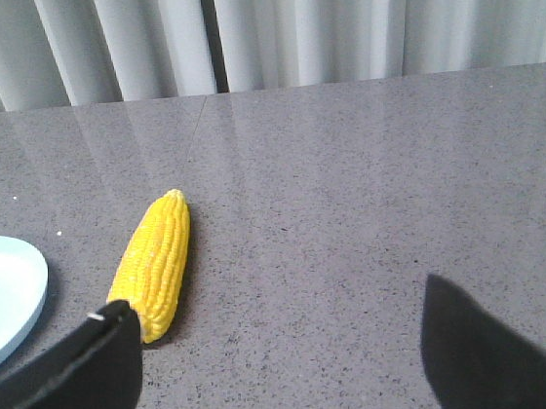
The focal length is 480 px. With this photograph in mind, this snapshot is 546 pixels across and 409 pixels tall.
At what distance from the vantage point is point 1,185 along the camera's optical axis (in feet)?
1.943

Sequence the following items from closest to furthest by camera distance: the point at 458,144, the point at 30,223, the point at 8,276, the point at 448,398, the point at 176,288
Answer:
the point at 448,398, the point at 176,288, the point at 8,276, the point at 30,223, the point at 458,144

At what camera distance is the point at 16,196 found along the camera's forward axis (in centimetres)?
56.7

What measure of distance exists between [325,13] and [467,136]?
0.942 ft

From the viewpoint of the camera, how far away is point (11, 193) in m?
0.574

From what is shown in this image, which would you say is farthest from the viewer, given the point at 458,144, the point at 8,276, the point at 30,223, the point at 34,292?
the point at 458,144

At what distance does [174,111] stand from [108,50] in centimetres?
15.5

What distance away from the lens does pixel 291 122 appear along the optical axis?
0.659m

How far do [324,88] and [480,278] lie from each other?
43.6 centimetres

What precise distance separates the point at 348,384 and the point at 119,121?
0.538m

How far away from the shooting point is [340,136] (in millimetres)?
607

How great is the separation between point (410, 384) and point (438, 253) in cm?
13.5

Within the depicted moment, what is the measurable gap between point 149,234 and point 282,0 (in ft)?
1.476

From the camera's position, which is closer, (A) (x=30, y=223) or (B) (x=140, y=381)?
(B) (x=140, y=381)

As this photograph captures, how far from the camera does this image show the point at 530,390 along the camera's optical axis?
0.239 feet

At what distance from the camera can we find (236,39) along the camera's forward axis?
72.7 cm

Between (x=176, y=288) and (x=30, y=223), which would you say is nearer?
(x=176, y=288)

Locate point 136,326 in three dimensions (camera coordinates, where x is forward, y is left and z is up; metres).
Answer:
(0.112, 0.032, -0.028)

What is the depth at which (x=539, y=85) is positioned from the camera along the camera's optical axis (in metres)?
0.672

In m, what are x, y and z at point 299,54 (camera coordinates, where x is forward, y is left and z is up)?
(0.739, -0.041, 0.232)

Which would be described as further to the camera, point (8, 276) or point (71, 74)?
point (71, 74)

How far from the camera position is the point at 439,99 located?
26.22 inches

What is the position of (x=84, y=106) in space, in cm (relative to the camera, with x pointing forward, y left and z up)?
(77.5, 30.3, 15.7)
